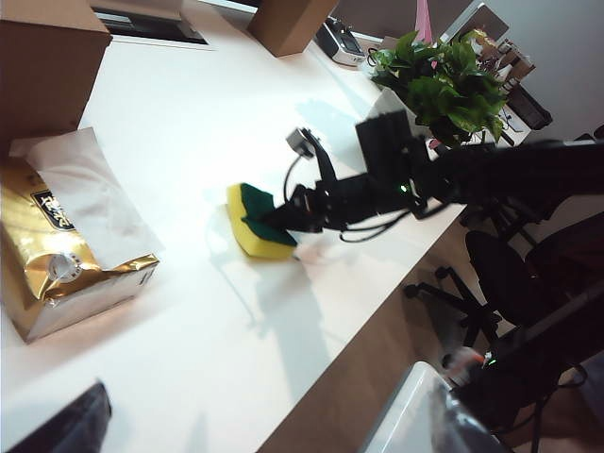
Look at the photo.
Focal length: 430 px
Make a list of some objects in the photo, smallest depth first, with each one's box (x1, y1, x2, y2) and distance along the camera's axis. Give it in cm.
- gold foil package: [0, 159, 159, 343], 30.2 cm
- brown cardboard box: [0, 0, 111, 156], 30.3 cm
- white paper sheet: [9, 127, 163, 270], 36.6 cm
- black silver electronic device: [93, 8, 208, 45], 68.9 cm
- green potted plant: [372, 31, 506, 146], 78.8 cm
- brown cardboard box: [248, 0, 338, 57], 94.5 cm
- black silver electronic device: [315, 17, 366, 66], 122.7 cm

